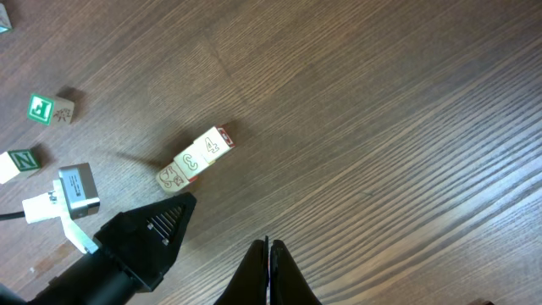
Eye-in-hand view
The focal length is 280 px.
The range from the camera to pixel column 211, row 180 is 332 millimeters.
The z-distance from the camera to pixel column 182, row 119 is 328 millimeters.
Along the camera's viewing axis, pixel column 475, row 202 is 308 millimeters out.
The distance from the camera to pixel column 324, row 101 is 310 millimeters.
Pixel column 162, row 41 has a depth from the camera of 321 millimeters.
